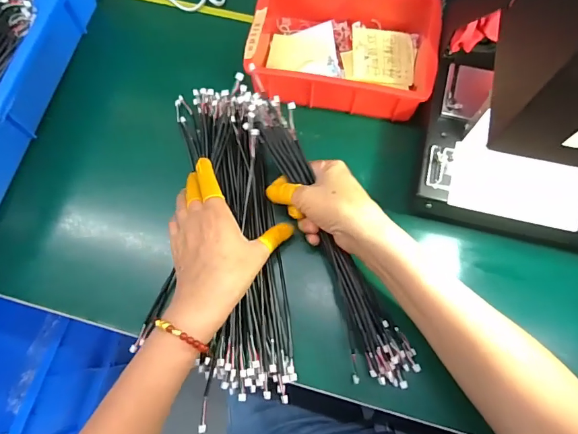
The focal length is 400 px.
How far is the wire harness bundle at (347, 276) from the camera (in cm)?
38.6
